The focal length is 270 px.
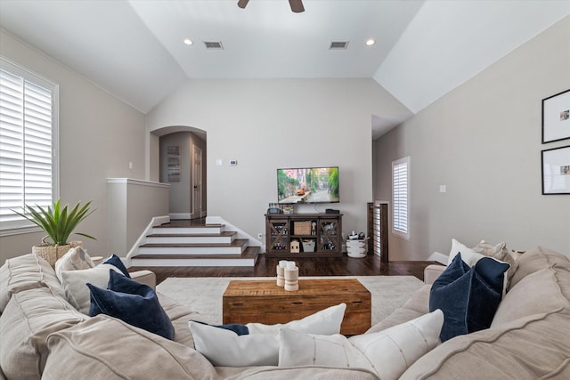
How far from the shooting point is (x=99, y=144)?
435cm

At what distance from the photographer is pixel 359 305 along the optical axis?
83.4 inches

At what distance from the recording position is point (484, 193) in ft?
11.7

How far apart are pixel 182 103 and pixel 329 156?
3302mm

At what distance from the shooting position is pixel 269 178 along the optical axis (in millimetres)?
5566

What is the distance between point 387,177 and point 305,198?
2673 millimetres

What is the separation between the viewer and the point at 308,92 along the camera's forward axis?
559 cm

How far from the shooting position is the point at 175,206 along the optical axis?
7152mm

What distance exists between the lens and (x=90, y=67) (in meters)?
3.95

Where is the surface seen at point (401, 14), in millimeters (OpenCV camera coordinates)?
(1584, -2391, 3645)

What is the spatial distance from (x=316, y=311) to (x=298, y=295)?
193 millimetres

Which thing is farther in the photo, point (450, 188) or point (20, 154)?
point (450, 188)

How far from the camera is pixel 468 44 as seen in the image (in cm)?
339

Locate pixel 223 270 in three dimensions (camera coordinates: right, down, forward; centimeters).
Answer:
(-97, 129, 427)

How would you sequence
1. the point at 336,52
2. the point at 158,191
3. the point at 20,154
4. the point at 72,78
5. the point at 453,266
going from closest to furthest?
1. the point at 453,266
2. the point at 20,154
3. the point at 72,78
4. the point at 336,52
5. the point at 158,191

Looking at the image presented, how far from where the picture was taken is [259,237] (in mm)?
5523

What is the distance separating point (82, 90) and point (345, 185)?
4.76 metres

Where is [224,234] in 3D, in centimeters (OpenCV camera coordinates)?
(-116, 86, 518)

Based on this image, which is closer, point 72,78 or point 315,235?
point 72,78

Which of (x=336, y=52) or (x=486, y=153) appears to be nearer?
(x=486, y=153)

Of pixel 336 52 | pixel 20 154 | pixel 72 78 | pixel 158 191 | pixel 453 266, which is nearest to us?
pixel 453 266

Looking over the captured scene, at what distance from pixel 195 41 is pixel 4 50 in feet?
7.54

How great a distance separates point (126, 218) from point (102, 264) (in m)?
3.46
